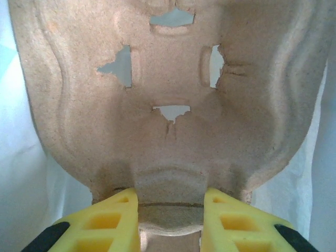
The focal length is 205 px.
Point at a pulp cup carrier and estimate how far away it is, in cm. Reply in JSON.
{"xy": [168, 78], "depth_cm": 11.2}
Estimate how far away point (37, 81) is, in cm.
7.2
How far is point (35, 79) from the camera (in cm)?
7.2
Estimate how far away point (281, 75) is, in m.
0.07
